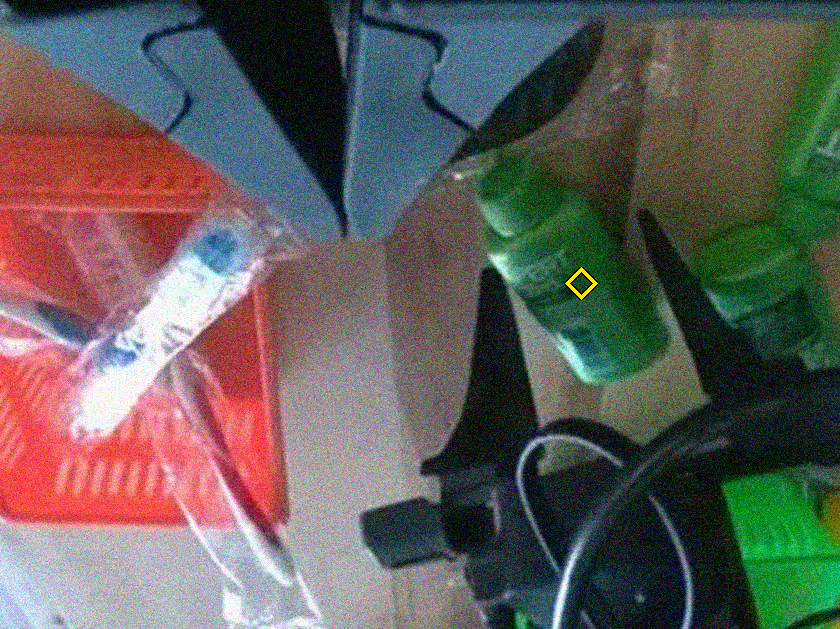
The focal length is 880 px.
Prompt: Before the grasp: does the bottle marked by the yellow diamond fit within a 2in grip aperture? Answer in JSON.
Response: {"result": true}

